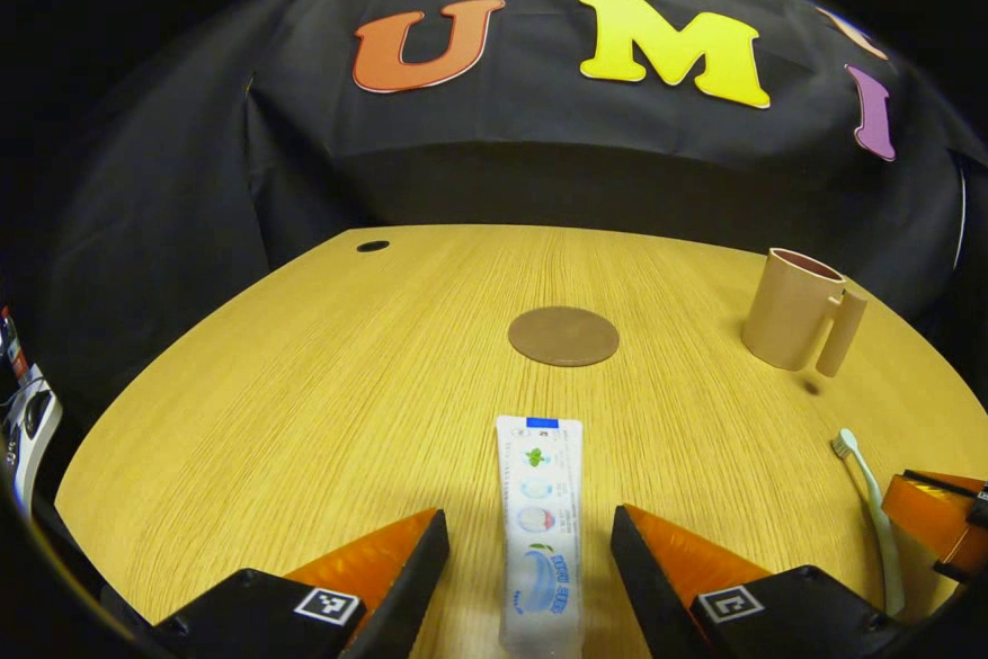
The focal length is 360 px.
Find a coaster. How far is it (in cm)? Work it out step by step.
Location: (563, 337)
Edge pixels: (507, 336), (620, 336)
Apparent span = 620 - 507 = 113 px
Real span: about 9.4 cm
Depth = focal length * real span / apparent span = 360 * 9.4 / 113 = 29.9 cm
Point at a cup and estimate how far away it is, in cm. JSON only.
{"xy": [792, 310], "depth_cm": 23.0}
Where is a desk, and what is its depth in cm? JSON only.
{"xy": [292, 409], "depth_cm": 20.2}
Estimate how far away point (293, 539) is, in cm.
12.9
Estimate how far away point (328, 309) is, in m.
0.321
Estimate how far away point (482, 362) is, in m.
0.258
